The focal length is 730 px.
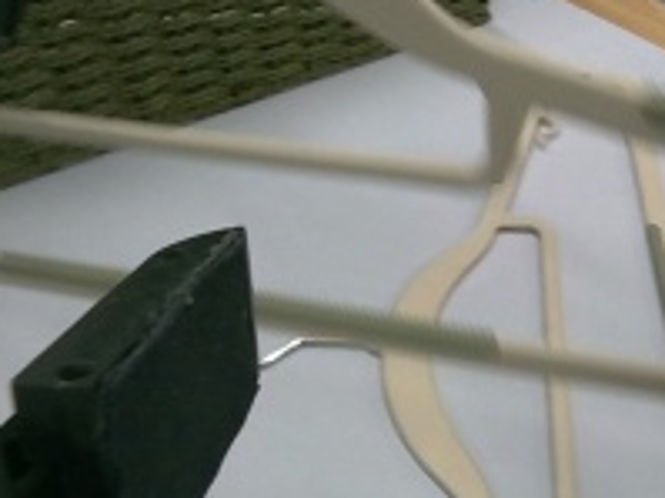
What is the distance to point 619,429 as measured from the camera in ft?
0.816

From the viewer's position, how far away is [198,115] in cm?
41.5

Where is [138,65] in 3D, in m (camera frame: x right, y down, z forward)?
(-0.094, -0.092, 0.385)

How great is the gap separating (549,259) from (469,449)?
101 millimetres

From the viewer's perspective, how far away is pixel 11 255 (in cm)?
34.7

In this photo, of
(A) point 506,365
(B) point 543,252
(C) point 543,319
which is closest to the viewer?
(A) point 506,365

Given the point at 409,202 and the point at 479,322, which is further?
the point at 409,202

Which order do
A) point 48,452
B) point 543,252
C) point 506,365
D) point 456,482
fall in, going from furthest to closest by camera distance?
point 543,252, point 506,365, point 456,482, point 48,452

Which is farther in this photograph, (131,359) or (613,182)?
(613,182)

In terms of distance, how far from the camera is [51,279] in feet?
1.075

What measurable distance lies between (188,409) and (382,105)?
0.354m

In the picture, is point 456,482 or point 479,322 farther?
point 479,322

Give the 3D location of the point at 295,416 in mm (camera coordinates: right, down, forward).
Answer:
(-12, 60, 272)

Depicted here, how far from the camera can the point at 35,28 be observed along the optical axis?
0.355m

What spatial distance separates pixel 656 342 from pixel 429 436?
0.100 m

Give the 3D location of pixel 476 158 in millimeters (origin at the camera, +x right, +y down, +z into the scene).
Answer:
(75, -47, 372)

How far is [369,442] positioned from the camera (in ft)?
0.853

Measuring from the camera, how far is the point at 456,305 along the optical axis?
30.1 centimetres

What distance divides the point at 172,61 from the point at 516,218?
19.6cm

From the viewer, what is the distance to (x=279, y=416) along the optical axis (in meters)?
0.272

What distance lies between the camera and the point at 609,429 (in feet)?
0.818

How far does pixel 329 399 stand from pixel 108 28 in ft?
0.700

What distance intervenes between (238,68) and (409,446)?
0.243 meters
